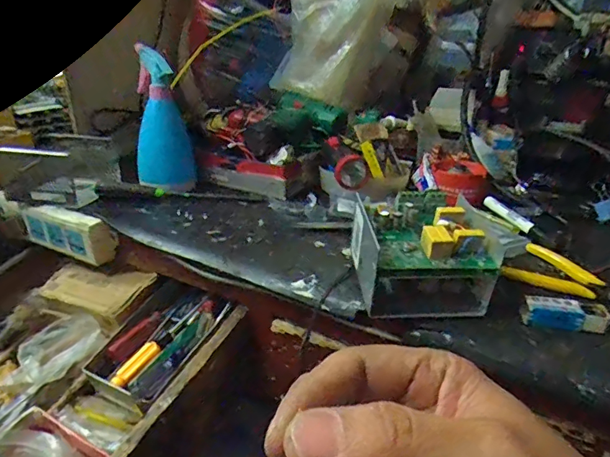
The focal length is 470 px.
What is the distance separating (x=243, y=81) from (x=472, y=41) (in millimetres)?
456

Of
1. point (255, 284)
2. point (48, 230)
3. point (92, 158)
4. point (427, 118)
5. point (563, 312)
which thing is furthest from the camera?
point (427, 118)

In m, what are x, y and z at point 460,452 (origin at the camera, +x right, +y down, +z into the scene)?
(0.042, 0.061, 0.128)

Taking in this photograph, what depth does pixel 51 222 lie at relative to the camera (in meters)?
0.610

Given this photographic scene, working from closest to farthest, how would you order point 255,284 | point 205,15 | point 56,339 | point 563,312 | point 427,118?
1. point 563,312
2. point 255,284
3. point 56,339
4. point 427,118
5. point 205,15

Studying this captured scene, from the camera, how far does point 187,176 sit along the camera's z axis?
0.661 metres

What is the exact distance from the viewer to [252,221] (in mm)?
609

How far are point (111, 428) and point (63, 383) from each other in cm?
11.2

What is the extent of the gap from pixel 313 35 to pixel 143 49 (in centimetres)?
28.9

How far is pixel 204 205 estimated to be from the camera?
2.130ft

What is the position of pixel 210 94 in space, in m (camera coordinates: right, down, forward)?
(-0.190, -0.270, 0.943)

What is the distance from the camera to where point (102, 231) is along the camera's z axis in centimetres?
59.6

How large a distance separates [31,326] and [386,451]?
59.9 cm

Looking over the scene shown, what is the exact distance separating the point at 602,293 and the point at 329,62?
535 mm

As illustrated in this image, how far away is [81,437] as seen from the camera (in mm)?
460

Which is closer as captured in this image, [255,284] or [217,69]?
[255,284]

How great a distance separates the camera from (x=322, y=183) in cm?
70.6

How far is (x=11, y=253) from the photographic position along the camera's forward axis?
25.30 inches

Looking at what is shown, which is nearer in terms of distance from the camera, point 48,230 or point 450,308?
point 450,308

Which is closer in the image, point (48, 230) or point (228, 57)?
point (48, 230)

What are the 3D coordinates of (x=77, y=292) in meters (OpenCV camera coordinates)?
(-0.293, 0.083, 0.603)

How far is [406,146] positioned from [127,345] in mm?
537

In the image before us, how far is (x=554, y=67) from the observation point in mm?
841
